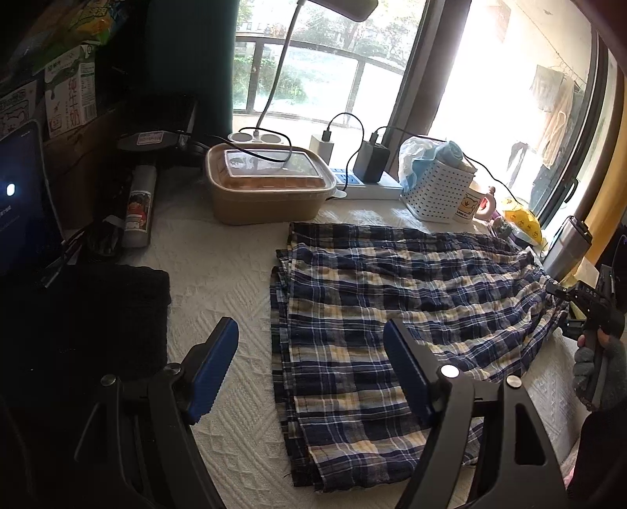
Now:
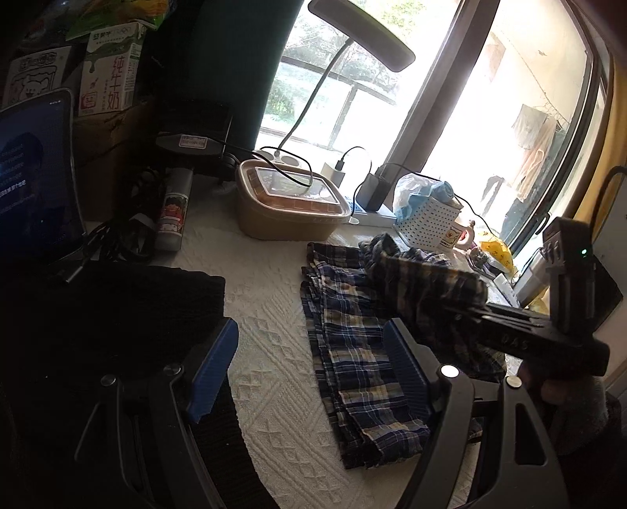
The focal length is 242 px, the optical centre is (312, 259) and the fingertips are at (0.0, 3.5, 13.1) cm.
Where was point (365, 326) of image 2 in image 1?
[345, 317]
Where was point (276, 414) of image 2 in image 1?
[220, 416]
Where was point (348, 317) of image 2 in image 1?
[322, 307]
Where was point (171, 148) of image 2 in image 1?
[130, 149]
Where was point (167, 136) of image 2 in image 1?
[127, 137]
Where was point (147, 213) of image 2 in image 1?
[117, 213]
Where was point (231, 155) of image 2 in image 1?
[197, 143]
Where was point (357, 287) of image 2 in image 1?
[340, 271]
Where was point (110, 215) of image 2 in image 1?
[90, 220]
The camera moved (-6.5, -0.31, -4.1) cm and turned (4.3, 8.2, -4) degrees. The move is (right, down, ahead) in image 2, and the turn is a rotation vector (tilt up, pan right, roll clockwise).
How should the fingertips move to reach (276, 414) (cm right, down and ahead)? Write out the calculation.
In image 1: (220, 416)
Lens distortion: too large to triangulate
Depth by eye ≈ 16.0 cm
Right of the camera ≈ -2.9 cm
Down from the camera ≈ 12.1 cm
From the fingertips = (right, down, depth) − fingertips = (-2.9, 12.1, 16.0) − (0.0, 3.5, 13.1) = (-2.9, 8.6, 2.9) cm
Would closing now pinch that exact spot? no
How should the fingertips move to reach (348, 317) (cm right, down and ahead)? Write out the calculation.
In image 1: (322, 307)
Lens distortion: small
Corrected for the turn = (322, 307) rotated by (-4.3, -8.2, 4) degrees = (283, 326)
Parallax in x = 283 − 348 = -65 px
Pixels from centre = 283 − 312 = -29 px
Depth = (focal length × move right − pixels from centre × move ahead) / parallax = (242 × (-6.5) − (-29) × (-4.1)) / (-65) = (-1573 − 118.9) / (-65) = -1691.9 / (-65) = 26.0 cm
Right of the camera ≈ 4.0 cm
Down from the camera ≈ 6.4 cm
From the fingertips = (right, down, depth) − fingertips = (4.0, 6.4, 26.0) − (0.0, 3.5, 13.1) = (4.0, 2.9, 12.9) cm
Would closing now pinch that exact spot? no
